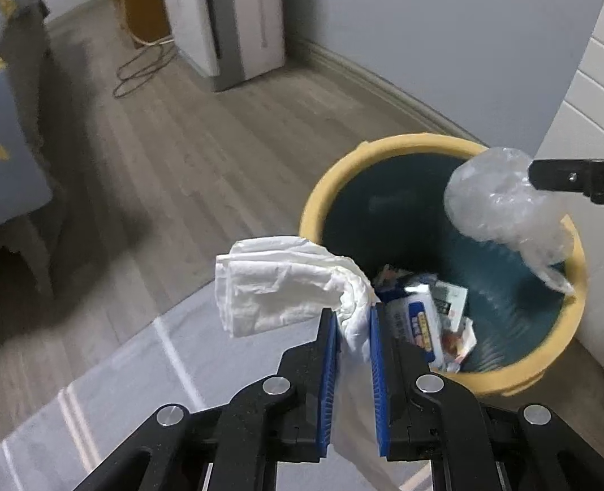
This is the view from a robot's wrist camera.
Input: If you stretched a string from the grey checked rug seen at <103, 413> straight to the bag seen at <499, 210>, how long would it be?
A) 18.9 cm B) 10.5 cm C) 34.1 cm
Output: C
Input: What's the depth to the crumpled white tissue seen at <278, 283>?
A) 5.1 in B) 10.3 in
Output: A
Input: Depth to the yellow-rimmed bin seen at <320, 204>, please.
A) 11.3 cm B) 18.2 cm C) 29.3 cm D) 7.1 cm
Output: C
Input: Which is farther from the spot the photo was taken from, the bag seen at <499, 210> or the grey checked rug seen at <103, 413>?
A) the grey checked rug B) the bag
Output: A
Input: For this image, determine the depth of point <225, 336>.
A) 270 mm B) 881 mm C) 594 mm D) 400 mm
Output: A
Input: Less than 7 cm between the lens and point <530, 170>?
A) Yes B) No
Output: B
